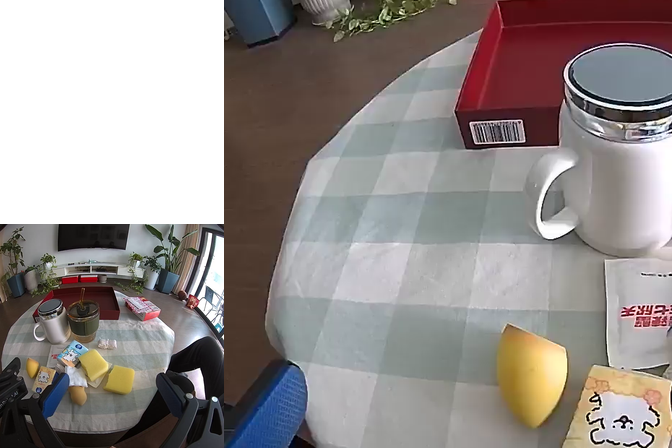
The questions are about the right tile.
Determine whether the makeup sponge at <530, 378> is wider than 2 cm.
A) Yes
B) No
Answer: A
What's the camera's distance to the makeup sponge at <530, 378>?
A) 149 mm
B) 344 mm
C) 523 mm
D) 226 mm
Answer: D
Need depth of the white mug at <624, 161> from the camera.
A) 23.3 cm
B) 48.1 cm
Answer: A
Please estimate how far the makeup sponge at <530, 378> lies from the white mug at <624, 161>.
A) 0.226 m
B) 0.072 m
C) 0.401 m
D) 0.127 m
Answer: D
